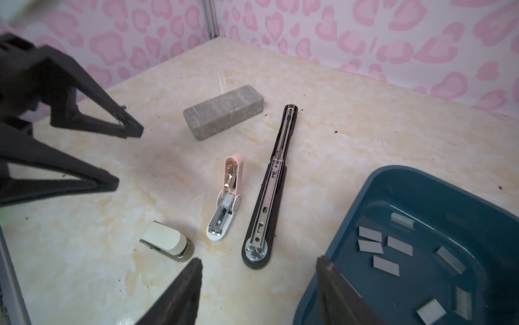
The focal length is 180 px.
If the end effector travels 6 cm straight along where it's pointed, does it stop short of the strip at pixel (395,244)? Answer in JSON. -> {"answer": true}
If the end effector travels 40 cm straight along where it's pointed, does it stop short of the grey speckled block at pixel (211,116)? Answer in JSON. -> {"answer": false}
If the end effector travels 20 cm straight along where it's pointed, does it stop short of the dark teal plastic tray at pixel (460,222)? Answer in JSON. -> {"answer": false}
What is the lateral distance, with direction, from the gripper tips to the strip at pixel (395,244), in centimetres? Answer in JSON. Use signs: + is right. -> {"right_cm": 17.2}
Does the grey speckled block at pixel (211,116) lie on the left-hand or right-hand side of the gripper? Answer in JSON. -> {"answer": "left"}
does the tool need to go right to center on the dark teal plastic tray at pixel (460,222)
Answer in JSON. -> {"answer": true}
